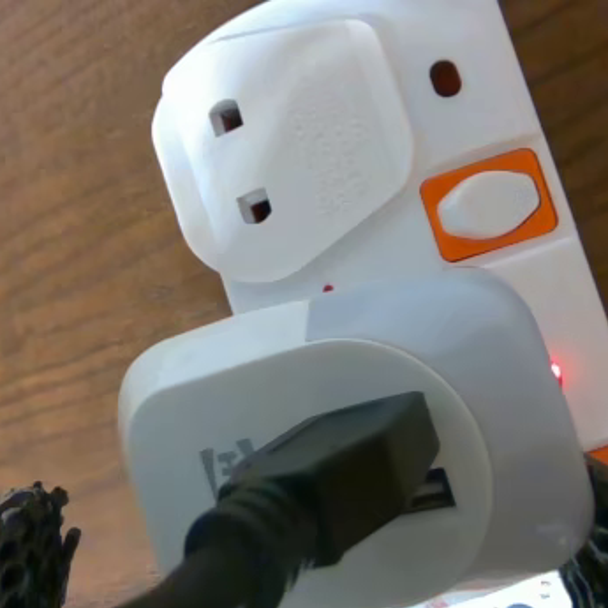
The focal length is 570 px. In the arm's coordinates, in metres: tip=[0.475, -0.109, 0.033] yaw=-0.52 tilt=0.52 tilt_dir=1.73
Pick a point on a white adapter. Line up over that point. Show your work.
White adapter: pixel (434, 335)
Where the gripper would land: (343, 455)
Gap right in the image ≈ 0.025 m
Gap up in the image ≈ 0.033 m
Image right, in the arm's axes = (cos(yaw), sin(yaw)) = (cos(-0.52), sin(-0.52)) = (0.868, -0.497)
Image up, in the arm's axes = (-sin(yaw), cos(yaw)) = (0.497, 0.868)
Move = gap right × image right + gap up × image up = 0.025 × (0.868, -0.497) + 0.033 × (0.497, 0.868) = (0.038, 0.016) m
Goal = tip + move = (0.475, -0.109) + (0.038, 0.016) = (0.513, -0.093) m
Length of the move = √(0.038² + 0.016²) = 0.041 m
Lined up before the move (within 0.02 m)? 0.041 ≥ 0.02, so no
